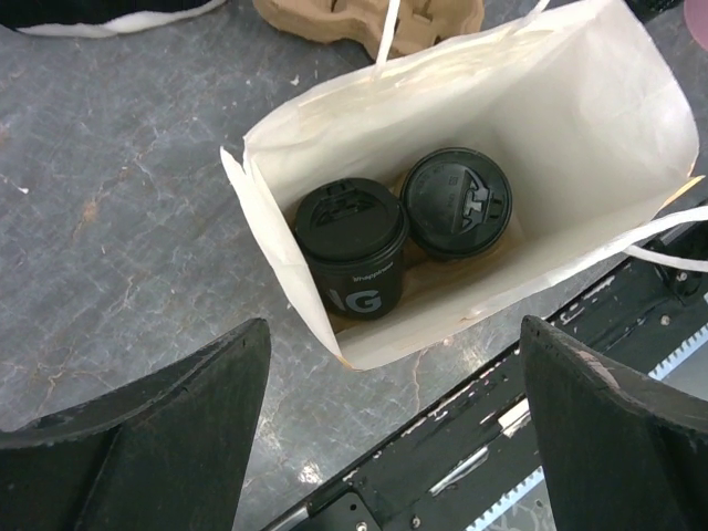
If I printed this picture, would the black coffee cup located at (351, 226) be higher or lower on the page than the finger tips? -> higher
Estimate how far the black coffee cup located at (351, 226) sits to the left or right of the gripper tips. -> 32 mm to the left
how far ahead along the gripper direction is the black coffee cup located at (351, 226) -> 167 mm
